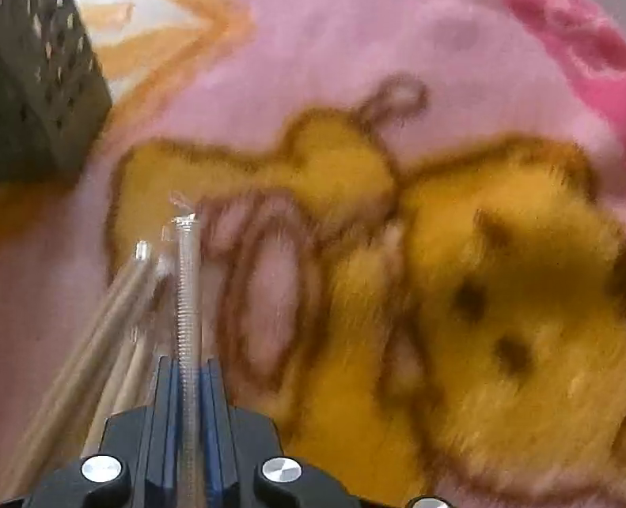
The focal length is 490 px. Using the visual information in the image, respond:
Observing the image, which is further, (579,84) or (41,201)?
(579,84)

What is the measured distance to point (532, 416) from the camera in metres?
0.129

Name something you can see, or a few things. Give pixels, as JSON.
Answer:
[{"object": "clear-sleeved chopstick", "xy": [187, 287]}]

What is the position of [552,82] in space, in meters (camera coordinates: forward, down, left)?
(0.216, -0.084, -0.127)

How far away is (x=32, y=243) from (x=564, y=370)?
206 mm

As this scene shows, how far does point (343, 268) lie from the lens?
162 millimetres

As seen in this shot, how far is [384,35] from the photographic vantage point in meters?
0.246

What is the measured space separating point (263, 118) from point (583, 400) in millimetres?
169

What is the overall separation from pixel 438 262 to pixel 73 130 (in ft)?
0.540

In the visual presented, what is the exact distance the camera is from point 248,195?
0.602 feet

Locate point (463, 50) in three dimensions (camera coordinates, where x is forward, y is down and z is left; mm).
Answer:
(233, -105, -84)

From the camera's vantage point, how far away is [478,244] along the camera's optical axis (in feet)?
0.522

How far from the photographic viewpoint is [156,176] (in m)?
0.195

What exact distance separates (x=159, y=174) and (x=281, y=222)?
60 mm

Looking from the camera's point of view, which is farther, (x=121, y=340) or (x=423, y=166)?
(x=423, y=166)

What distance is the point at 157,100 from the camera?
0.227 metres

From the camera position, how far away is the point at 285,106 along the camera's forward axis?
0.704ft

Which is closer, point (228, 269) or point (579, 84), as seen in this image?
point (228, 269)
